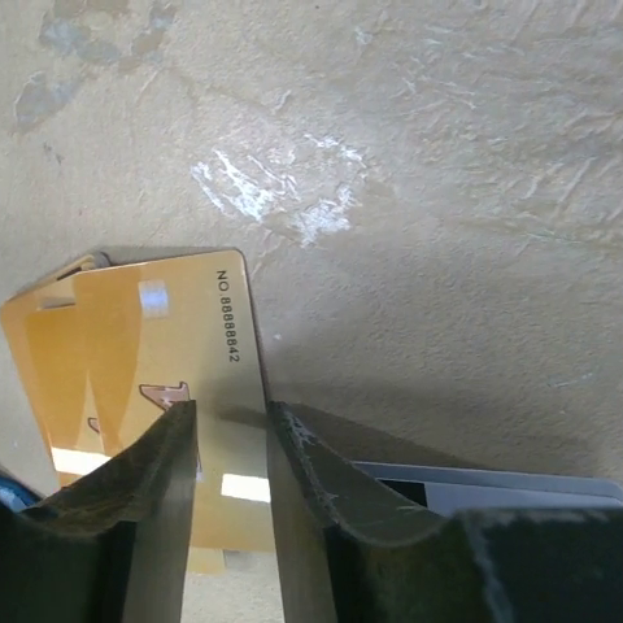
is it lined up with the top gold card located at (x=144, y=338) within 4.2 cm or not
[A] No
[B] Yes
B
